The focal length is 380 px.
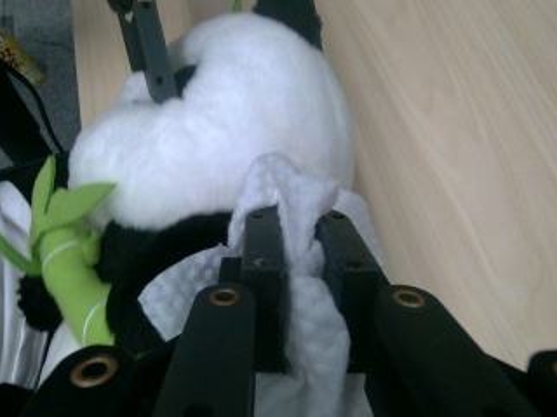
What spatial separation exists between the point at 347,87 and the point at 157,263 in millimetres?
195

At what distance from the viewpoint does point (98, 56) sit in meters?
0.288

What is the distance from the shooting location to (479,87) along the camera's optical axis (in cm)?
26.7

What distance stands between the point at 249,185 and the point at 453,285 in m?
0.159

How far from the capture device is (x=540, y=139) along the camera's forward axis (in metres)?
0.251

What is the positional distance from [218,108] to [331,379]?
102 millimetres

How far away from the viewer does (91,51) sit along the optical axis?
0.951 feet

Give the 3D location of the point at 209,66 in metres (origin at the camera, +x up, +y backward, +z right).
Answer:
(0.056, -0.148, -0.027)

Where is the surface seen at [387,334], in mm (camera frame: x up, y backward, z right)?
(-21, -65, 18)

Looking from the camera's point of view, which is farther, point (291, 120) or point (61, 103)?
point (61, 103)

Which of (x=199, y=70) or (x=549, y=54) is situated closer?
(x=199, y=70)

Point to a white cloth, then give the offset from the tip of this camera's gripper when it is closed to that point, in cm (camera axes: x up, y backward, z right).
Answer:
(282, 197), offset (1.2, 0.3, -0.1)

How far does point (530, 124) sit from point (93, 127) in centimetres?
26.3

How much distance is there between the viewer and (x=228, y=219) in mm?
135

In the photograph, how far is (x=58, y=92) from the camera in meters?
1.091

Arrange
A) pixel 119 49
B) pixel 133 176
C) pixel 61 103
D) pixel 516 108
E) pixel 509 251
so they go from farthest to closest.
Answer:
1. pixel 61 103
2. pixel 119 49
3. pixel 516 108
4. pixel 509 251
5. pixel 133 176

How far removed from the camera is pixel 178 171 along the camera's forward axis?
0.136m

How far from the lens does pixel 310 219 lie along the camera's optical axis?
4.03 inches
